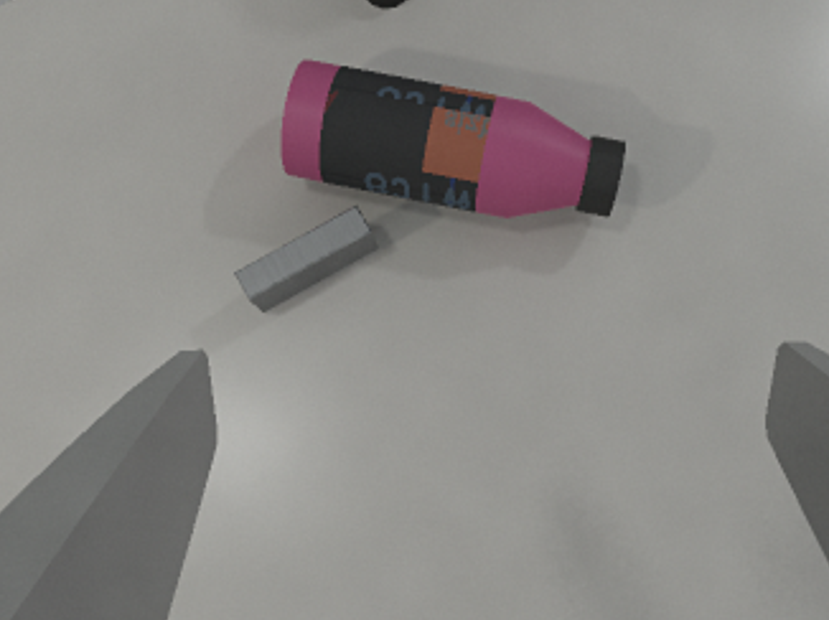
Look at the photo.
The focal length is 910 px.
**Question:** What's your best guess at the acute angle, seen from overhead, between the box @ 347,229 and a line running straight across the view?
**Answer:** 29°.

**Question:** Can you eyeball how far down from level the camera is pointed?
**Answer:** 78°.

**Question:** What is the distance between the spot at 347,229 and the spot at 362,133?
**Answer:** 0.037 m.

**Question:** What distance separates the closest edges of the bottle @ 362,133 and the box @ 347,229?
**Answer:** 0.008 m.

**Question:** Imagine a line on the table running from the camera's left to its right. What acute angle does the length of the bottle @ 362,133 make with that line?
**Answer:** 12°.

